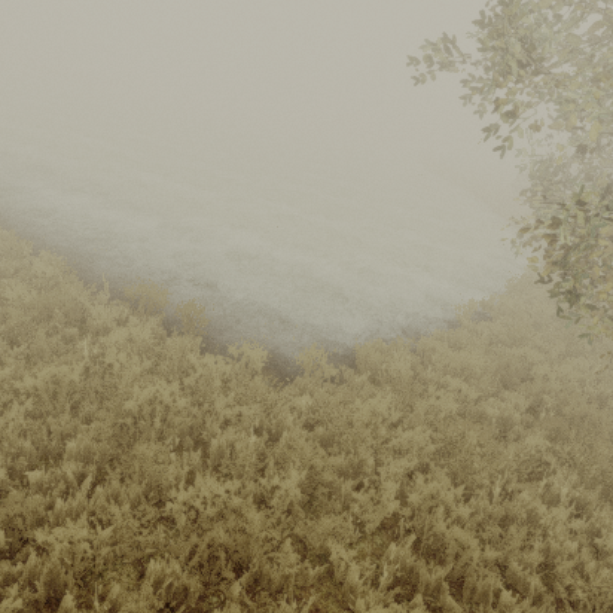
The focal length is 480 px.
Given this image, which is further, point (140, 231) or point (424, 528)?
point (140, 231)

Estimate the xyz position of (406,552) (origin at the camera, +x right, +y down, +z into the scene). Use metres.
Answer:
(0.92, 2.22, 4.29)

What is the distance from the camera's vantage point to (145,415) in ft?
17.5

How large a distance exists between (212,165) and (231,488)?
78.6 feet

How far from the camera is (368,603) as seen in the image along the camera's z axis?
3749mm

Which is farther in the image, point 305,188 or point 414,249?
point 305,188

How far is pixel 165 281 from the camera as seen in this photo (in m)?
9.65

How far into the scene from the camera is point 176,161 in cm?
2461

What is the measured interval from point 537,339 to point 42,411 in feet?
26.9

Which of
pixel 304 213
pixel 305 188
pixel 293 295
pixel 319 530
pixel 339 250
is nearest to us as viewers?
pixel 319 530

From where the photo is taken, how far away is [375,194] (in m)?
28.6

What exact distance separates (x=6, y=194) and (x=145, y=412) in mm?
10729

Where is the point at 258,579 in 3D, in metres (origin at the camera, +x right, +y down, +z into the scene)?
(-0.40, 2.34, 4.12)

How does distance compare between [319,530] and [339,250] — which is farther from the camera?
[339,250]

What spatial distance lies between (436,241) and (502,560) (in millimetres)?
15815

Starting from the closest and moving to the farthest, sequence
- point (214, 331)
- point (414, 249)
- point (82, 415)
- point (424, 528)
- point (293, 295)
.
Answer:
point (424, 528), point (82, 415), point (214, 331), point (293, 295), point (414, 249)

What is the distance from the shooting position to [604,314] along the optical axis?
22.9 feet

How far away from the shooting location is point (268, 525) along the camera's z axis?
13.8ft

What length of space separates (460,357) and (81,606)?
575 centimetres

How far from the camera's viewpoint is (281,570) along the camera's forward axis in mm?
3989

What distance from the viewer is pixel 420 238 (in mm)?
19281
